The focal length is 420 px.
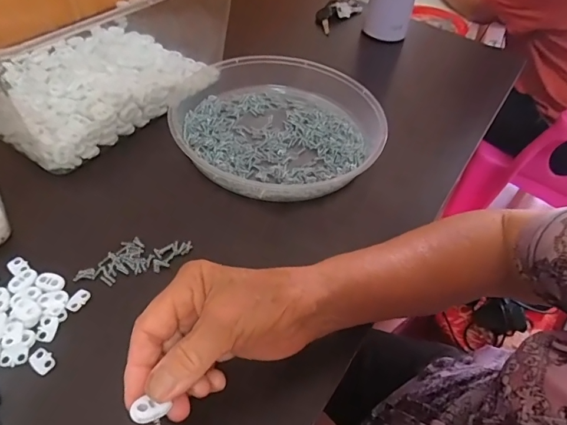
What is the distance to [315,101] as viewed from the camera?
1.787ft

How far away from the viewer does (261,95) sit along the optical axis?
1.767 feet

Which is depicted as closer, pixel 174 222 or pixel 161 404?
pixel 161 404

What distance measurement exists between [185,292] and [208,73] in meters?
0.379

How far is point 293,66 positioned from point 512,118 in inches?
26.10

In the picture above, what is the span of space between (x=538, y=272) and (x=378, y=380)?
0.564 metres

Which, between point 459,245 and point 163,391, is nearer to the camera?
point 163,391

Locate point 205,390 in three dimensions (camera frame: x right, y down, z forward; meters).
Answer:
(-0.047, 0.108, 0.256)

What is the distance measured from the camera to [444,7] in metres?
1.062

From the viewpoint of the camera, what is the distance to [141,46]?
1.921 feet

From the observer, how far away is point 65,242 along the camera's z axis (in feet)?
1.205

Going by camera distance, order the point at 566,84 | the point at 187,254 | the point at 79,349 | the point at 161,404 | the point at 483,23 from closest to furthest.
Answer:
the point at 161,404 → the point at 79,349 → the point at 187,254 → the point at 566,84 → the point at 483,23

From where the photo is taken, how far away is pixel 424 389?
394 millimetres

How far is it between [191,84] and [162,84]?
66 mm

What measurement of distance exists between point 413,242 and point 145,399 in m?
0.211

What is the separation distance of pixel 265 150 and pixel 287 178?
1.89 inches

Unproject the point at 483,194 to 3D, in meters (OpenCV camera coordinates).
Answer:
(0.497, -0.045, 1.046)

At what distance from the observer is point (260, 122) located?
1.654 feet

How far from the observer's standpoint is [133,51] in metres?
0.571

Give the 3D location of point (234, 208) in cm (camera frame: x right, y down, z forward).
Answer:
(-4.8, -0.4, 41.3)

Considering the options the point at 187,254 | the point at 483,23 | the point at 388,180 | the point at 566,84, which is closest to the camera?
the point at 187,254

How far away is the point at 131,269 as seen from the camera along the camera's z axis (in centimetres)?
35.7

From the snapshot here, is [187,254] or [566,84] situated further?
[566,84]
